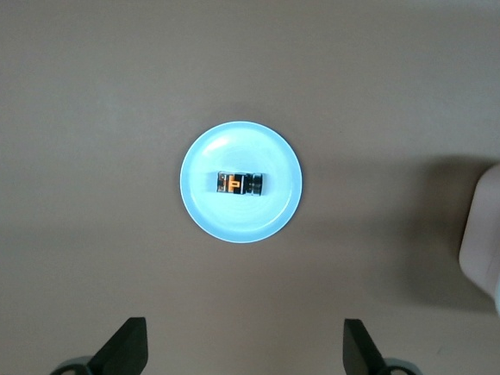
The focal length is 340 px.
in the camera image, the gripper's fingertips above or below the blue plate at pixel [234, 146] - below
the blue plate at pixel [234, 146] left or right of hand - left
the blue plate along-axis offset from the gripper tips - 35.6 cm
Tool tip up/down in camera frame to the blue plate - up
